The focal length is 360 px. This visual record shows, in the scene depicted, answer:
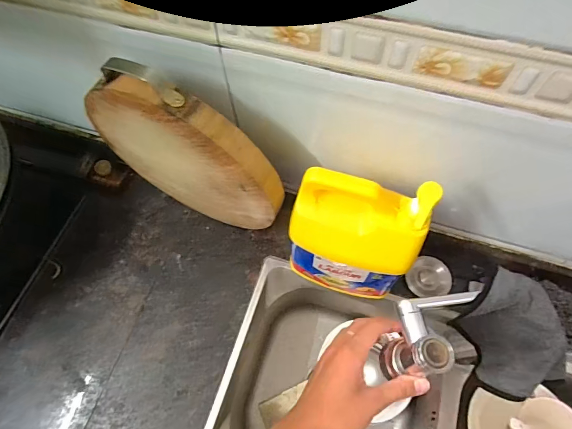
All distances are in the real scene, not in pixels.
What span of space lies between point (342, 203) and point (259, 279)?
0.307 metres

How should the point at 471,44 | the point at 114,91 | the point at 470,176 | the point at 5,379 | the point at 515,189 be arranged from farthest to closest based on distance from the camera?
the point at 515,189 > the point at 5,379 > the point at 470,176 > the point at 114,91 > the point at 471,44

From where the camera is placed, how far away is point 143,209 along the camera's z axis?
799 mm

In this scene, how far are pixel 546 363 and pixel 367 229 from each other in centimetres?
25.6

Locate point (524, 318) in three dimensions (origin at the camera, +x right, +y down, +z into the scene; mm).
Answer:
(280, 123, 426)

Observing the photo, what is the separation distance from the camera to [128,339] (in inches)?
27.17

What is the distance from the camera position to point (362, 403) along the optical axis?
14.56 inches

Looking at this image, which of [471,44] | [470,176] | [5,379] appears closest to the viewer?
[471,44]

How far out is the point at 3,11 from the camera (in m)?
0.765

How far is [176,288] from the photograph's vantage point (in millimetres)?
728

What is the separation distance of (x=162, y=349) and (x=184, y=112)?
17.77 inches

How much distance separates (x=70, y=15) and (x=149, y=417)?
2.104 ft

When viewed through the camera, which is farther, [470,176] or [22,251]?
[22,251]

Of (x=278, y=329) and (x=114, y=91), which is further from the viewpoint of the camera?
(x=278, y=329)

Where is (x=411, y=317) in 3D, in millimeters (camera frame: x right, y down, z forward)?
(135, 111, 391)

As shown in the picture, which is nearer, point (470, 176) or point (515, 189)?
point (470, 176)

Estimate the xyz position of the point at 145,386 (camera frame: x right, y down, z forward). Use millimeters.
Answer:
(-253, 309, 650)

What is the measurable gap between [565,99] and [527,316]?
0.243 metres

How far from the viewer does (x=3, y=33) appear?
820 mm

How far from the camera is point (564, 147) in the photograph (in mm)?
793

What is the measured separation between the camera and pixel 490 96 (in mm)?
395

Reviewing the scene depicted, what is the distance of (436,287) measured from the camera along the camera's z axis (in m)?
0.708

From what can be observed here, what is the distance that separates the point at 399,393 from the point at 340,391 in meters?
0.063
